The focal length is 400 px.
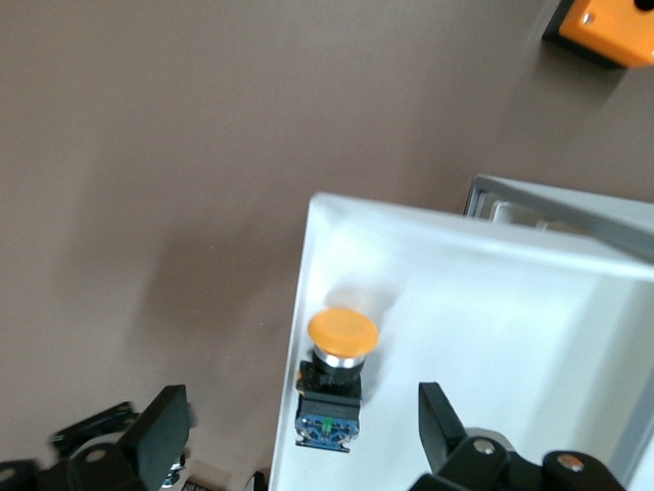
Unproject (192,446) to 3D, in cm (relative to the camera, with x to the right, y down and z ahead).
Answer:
(-19.2, 27.9, 55.0)

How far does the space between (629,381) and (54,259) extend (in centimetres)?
55.8

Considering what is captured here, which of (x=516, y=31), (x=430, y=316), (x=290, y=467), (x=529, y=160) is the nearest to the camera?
(x=430, y=316)

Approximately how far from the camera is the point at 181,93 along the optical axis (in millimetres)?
398

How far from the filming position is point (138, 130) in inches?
16.20

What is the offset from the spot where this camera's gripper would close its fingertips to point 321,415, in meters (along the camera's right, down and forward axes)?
(0.006, 0.031, 0.049)

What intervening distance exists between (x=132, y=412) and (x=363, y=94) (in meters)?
0.38

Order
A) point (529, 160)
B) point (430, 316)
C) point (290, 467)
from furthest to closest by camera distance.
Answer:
point (529, 160) → point (290, 467) → point (430, 316)

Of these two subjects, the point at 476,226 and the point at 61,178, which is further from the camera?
the point at 61,178

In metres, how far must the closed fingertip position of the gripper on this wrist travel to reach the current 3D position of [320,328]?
0.05

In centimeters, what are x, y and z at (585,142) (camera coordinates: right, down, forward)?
(25.9, -10.6, 39.8)

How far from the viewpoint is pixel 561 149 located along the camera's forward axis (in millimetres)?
401

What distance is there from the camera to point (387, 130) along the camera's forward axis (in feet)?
1.32

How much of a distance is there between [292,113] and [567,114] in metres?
0.27

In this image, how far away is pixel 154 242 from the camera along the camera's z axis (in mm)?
452

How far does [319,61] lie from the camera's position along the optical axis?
1.259 ft

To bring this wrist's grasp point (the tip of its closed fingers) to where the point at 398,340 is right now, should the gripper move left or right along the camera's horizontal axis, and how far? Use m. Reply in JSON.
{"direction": "right", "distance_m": 0.050}

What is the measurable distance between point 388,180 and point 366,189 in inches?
1.00

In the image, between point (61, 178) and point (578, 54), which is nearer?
point (578, 54)

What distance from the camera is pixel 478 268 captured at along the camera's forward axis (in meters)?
0.21

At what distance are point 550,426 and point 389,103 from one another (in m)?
0.31

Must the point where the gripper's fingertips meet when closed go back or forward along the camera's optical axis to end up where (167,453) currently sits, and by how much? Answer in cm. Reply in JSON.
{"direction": "back", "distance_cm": 3.4}

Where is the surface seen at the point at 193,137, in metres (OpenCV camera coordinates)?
(-0.142, -0.114, 0.412)

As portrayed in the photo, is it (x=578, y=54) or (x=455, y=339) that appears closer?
(x=455, y=339)

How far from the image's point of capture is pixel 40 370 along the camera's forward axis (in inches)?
20.44

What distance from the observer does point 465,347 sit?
9.10 inches
